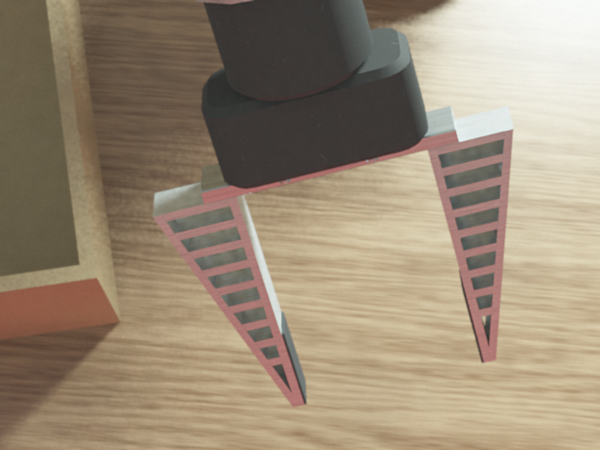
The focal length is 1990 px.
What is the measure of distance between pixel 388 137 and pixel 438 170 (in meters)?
0.031

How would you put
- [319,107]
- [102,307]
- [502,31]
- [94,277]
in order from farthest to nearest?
1. [502,31]
2. [102,307]
3. [94,277]
4. [319,107]

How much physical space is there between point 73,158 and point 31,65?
5.95 inches

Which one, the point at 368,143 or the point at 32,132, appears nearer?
the point at 368,143

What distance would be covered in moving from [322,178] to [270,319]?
0.335 meters

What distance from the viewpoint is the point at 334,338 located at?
1096mm

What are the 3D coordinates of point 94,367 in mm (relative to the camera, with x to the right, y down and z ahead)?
(-113, 78, 1094)

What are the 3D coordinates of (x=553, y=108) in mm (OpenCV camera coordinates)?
(143, -66, 1126)

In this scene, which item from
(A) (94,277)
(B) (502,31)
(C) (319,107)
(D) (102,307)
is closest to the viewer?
(C) (319,107)

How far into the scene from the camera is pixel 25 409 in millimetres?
1089

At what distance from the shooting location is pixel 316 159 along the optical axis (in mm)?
741

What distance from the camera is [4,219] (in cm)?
111.1

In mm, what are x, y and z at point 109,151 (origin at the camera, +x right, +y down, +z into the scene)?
(-107, -42, 1122)

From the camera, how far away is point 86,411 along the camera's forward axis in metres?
1.088

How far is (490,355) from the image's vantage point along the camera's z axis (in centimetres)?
80.0

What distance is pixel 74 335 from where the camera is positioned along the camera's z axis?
3.603ft

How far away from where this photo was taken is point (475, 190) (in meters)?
0.762

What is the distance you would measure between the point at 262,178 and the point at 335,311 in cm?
36.3

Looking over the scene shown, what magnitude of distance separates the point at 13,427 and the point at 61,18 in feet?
0.758

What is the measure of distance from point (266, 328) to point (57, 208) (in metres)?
0.338

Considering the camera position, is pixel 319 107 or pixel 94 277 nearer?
pixel 319 107

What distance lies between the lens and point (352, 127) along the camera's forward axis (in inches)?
28.91
